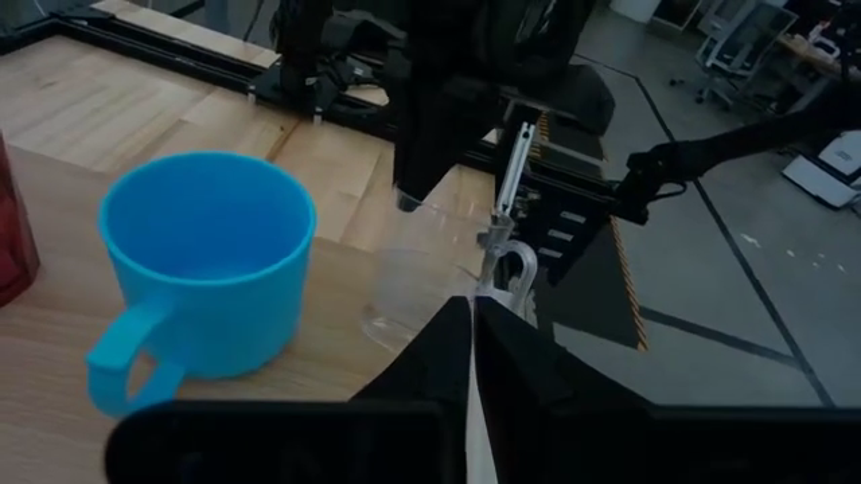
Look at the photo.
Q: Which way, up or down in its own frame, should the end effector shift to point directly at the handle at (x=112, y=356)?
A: Down.
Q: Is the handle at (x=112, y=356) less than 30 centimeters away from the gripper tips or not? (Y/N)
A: Y.
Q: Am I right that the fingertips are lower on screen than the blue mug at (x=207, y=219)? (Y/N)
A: Y.
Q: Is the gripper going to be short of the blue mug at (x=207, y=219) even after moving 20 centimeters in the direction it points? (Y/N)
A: N.
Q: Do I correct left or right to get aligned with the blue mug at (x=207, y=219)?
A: left
